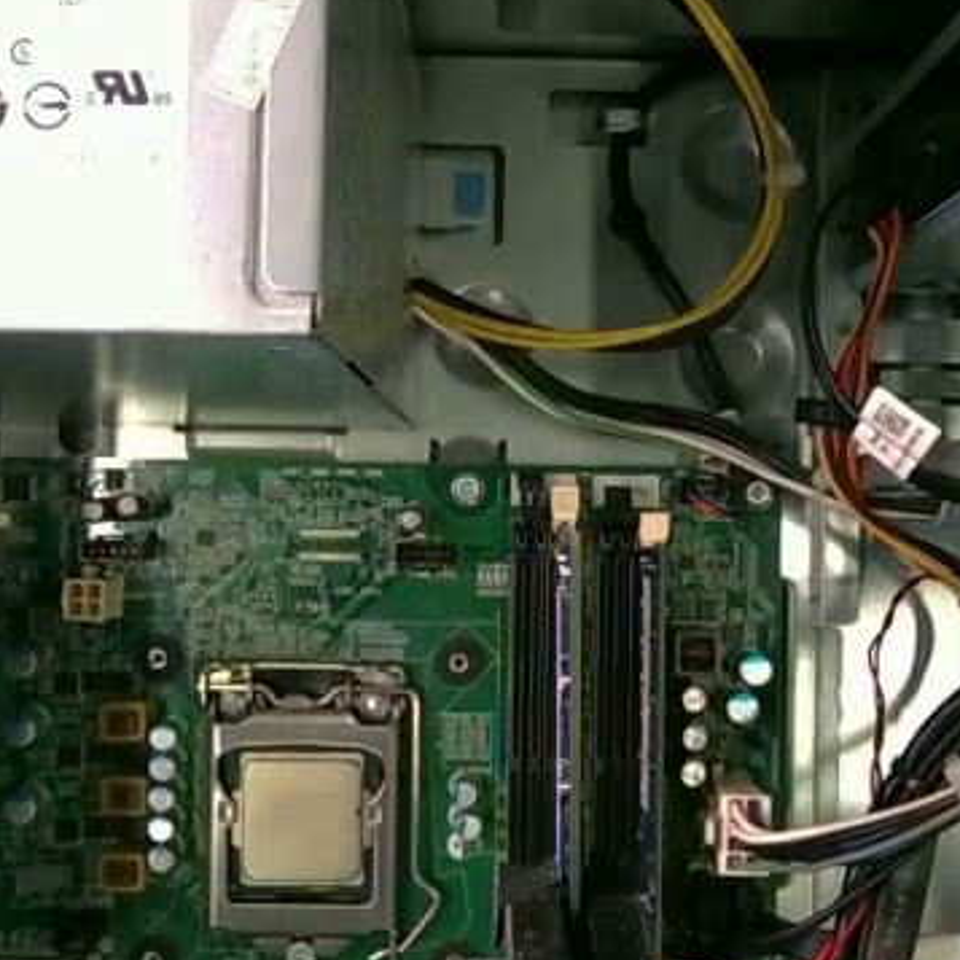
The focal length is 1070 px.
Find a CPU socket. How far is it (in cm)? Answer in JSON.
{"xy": [305, 735], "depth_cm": 25.8}
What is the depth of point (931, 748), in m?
0.211
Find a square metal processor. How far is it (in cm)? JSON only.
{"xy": [299, 829], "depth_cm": 25.8}
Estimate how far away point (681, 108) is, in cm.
27.9
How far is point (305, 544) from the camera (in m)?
0.266
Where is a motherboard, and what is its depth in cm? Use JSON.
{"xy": [203, 735], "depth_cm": 26.2}
